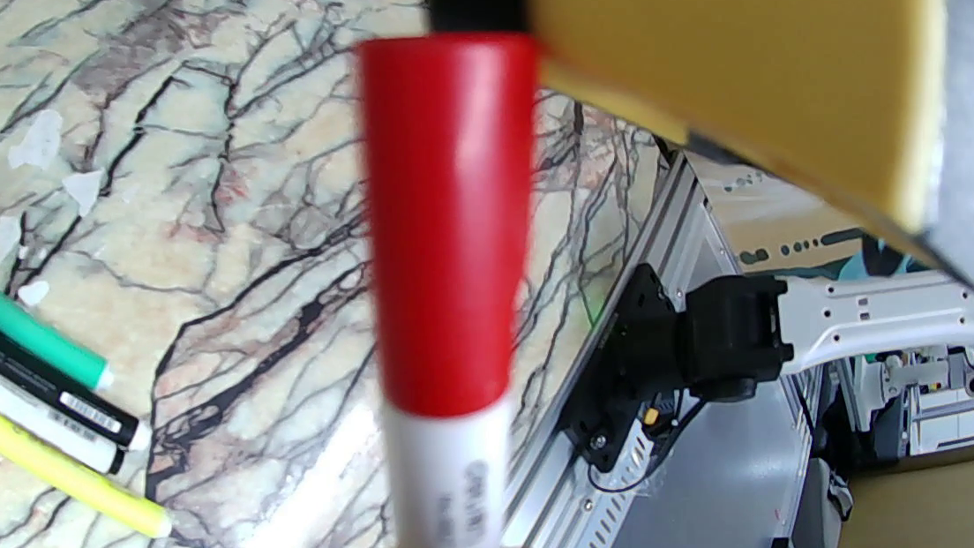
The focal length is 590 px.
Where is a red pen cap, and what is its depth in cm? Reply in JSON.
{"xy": [446, 101], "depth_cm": 4.4}
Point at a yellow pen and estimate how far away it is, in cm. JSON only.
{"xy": [62, 472], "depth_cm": 19.7}
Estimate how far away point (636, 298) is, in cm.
49.5
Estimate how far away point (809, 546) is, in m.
2.22
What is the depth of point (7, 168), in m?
0.21
